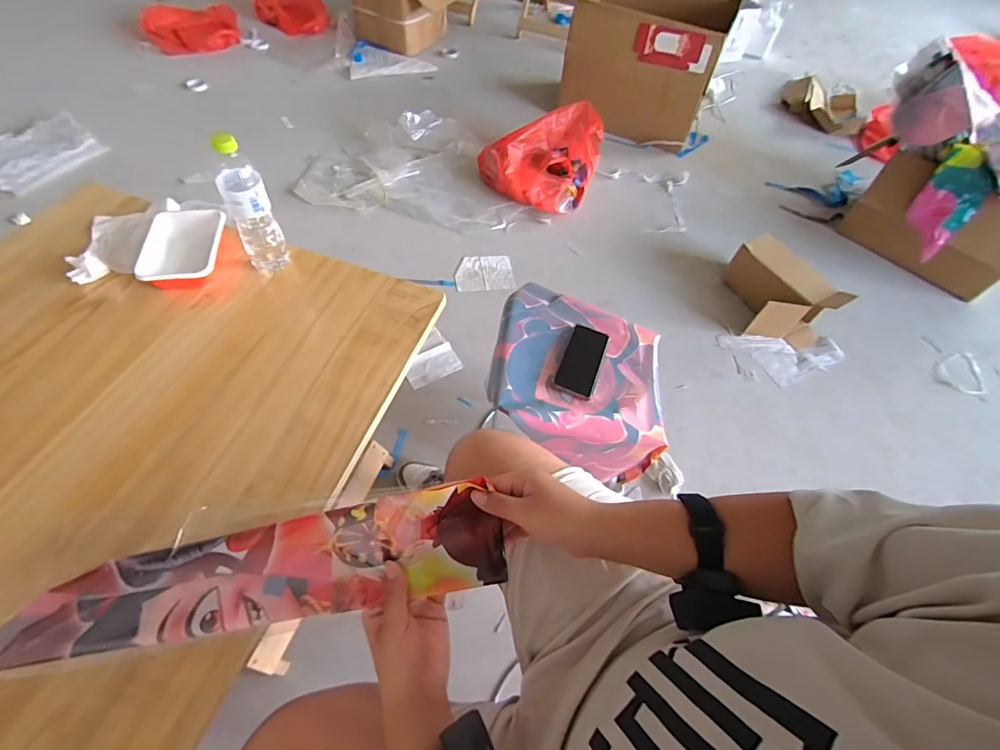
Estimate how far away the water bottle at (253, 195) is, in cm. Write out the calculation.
Edges: (217, 133), (276, 272)
Actual span ≈ 24.2 cm
Span in pixels = sqrt((276 - 217)^2 + (272 - 133)^2) = 151 px
Focal length ≈ 450 px
Depth = focal length * actual span / span in pixels = 450 * 24.2 / 151 = 72.1 cm
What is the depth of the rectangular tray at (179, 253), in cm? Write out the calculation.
Edges: (134, 276), (225, 214)
Actual span ≈ 19.1 cm
Span in pixels = sqrt((225 - 134)^2 + (276 - 214)^2) = 110 px
Depth = focal length * actual span / span in pixels = 450 * 19.1 / 110 = 78.1 cm
